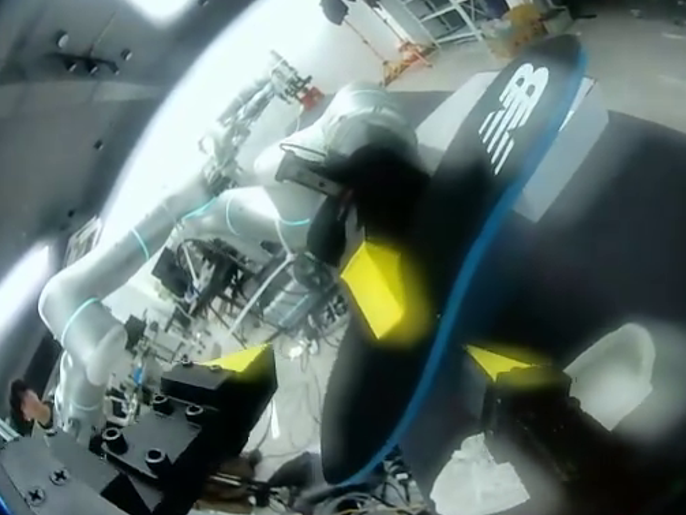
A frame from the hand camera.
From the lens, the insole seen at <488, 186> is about 0.086 meters away.
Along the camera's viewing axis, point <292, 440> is 1.565 meters out.
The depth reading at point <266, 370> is 0.104 meters.
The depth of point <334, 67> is 3.791 meters.
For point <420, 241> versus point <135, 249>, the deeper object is point <135, 249>.
